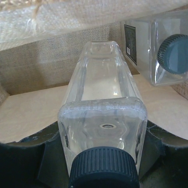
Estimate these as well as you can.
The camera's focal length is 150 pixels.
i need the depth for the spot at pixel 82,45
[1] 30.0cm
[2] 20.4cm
[1] 30.0cm
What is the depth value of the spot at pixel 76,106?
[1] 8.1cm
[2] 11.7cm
[1] 8.1cm
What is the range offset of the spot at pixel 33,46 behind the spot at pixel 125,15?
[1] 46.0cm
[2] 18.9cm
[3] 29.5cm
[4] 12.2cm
[2] 18.9cm
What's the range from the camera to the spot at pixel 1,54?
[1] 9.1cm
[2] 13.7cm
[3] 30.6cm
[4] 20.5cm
[3] 30.6cm
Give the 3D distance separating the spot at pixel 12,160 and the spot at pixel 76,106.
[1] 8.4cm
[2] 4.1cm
[2] 4.1cm
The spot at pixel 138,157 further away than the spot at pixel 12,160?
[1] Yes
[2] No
[1] Yes
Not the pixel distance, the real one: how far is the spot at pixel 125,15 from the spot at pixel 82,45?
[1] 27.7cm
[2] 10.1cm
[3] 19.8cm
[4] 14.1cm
[3] 19.8cm
